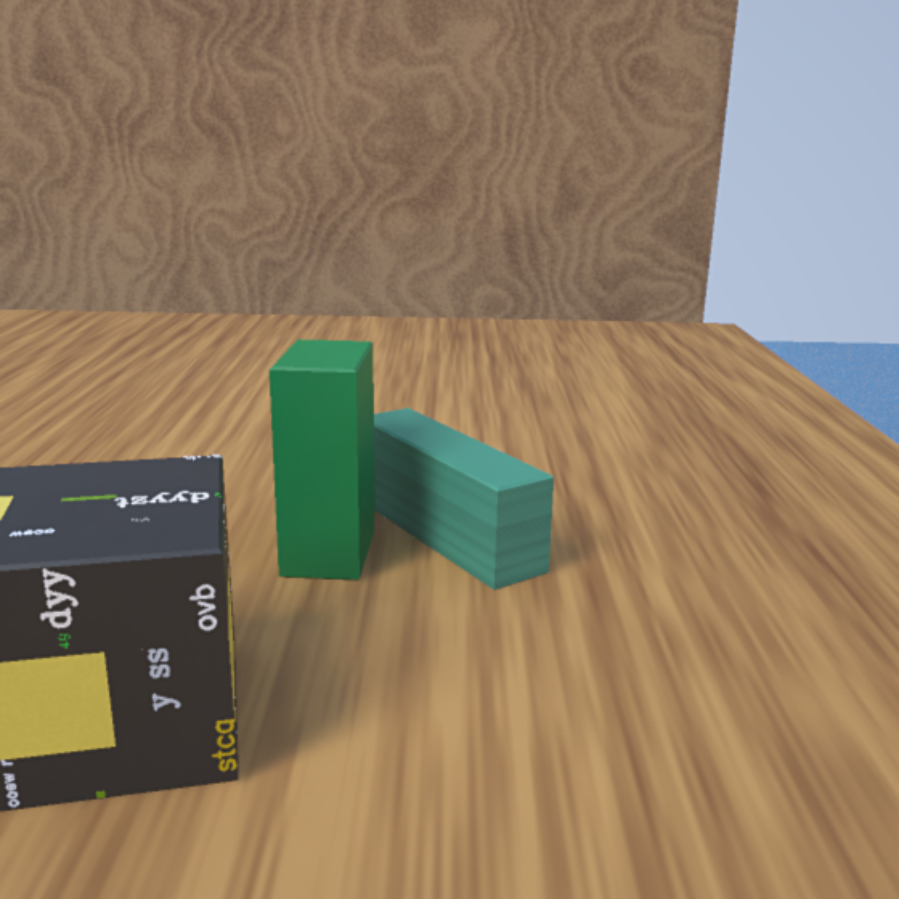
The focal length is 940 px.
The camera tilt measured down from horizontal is 20 deg.
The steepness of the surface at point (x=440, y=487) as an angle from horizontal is 90 deg.
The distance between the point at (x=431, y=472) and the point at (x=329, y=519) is 0.04m.
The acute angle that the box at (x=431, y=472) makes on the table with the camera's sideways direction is 56 deg.
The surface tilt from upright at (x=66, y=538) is 90 deg.
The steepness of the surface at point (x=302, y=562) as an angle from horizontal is 90 deg.
